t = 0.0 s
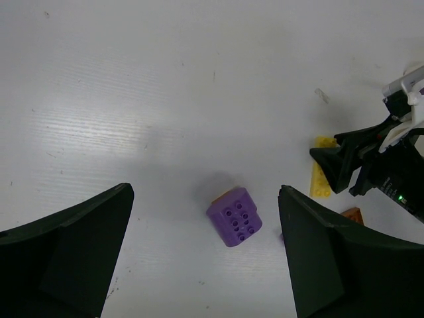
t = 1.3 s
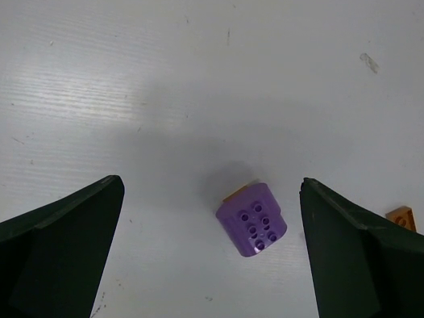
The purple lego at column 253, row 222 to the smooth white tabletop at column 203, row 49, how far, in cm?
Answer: 18.3 cm
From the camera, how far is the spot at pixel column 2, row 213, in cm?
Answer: 31.3 cm
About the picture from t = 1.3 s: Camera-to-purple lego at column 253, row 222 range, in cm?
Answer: 31.6 cm
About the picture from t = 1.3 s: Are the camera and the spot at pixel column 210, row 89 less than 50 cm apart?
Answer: yep
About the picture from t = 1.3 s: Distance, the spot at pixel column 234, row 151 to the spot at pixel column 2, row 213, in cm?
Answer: 24.0 cm
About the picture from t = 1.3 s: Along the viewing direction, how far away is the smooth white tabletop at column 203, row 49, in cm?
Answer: 32.5 cm
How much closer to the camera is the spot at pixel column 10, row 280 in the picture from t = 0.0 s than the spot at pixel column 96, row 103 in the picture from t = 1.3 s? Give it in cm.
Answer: 25.0 cm
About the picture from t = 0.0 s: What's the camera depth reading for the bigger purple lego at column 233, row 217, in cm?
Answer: 33.0 cm
